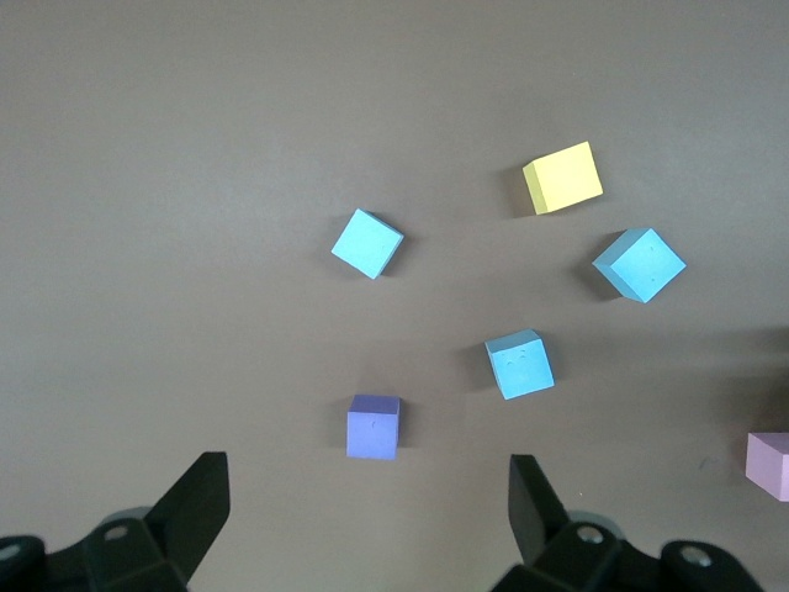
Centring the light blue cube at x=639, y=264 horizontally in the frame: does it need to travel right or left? Left
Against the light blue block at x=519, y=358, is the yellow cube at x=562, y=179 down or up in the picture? Up
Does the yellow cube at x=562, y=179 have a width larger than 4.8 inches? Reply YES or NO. NO
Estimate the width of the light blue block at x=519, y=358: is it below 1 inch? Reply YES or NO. NO
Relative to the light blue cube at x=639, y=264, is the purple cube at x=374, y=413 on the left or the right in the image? Left
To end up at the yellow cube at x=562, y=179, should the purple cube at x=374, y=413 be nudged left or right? Right
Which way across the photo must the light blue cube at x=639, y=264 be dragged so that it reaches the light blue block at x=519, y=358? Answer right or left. Left
